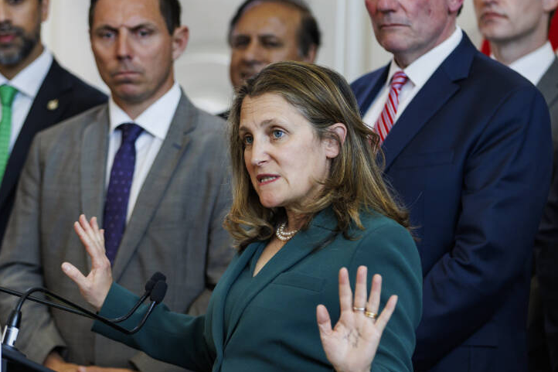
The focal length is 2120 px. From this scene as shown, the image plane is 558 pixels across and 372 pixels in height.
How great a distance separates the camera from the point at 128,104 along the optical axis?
6.20m

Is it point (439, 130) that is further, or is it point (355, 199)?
point (439, 130)

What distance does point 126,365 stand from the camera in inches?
225

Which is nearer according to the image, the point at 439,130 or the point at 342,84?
the point at 342,84

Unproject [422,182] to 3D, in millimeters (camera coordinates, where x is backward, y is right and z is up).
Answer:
(-5198, 352, 8)

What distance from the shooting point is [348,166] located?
407cm

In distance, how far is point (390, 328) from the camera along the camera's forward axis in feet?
12.0

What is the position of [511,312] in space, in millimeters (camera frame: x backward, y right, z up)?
(-5254, 576, -312)

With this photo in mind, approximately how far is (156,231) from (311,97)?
5.99 feet

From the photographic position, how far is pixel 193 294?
5767 mm

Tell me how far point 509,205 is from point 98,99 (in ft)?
7.92

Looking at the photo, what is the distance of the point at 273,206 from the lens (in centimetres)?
414

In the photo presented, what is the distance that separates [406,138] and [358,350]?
82.5 inches

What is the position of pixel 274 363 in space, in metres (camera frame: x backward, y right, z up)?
(-3.83, -0.01, -0.32)

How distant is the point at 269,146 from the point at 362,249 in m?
0.32

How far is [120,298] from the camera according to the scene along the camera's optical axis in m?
4.48

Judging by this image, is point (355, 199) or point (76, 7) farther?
point (76, 7)

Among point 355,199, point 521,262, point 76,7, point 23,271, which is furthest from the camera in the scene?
point 76,7

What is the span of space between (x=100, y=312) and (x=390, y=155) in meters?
1.18

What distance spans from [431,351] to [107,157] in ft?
4.94

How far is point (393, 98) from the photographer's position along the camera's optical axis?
563 cm

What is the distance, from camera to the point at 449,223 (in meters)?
5.19

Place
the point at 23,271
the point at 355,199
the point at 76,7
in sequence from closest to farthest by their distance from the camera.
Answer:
the point at 355,199 < the point at 23,271 < the point at 76,7
